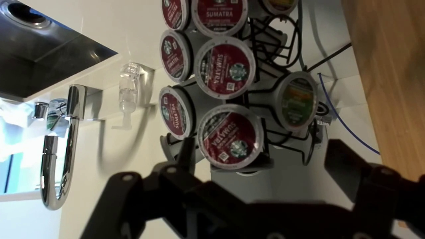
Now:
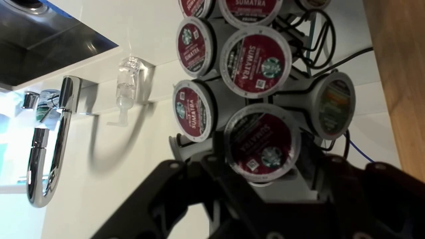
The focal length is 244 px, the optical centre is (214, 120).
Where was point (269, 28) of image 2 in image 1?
[233, 37]
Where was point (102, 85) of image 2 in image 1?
[106, 91]
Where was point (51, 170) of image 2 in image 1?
[64, 174]
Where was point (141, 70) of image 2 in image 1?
[141, 75]
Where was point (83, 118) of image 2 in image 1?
[90, 124]
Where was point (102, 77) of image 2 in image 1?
[106, 83]
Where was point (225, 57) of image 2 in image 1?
[198, 65]
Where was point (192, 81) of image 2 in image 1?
[172, 87]
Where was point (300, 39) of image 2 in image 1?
[278, 38]
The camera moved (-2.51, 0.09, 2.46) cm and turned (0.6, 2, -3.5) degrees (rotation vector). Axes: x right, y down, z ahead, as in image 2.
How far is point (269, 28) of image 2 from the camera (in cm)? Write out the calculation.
Same point in image 1: (233, 37)
Lens distortion: small
With the camera's turn undone = (233, 37) rotated by (-0.6, -2, 3.5) degrees = (229, 41)
Shift in x = 229 - 269 = -40 px
Pixels from centre = 229 - 214 = 15 px
Depth = (focal length × move right - pixels from centre × move ahead) / shift = (244 × (-2.51) - 15 × 2.46) / (-40) = (-612.44 - 36.9) / (-40) = -649.34 / (-40) = 16.2 cm
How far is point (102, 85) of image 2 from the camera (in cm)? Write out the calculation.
Same point in image 1: (106, 91)
Lens distortion: small
With the camera's turn undone = (106, 91) rotated by (-0.6, -2, 3.5) degrees = (98, 86)
Shift in x = 98 - 102 = -4 px, too small to triangulate
Depth by eye ≈ 77.9 cm
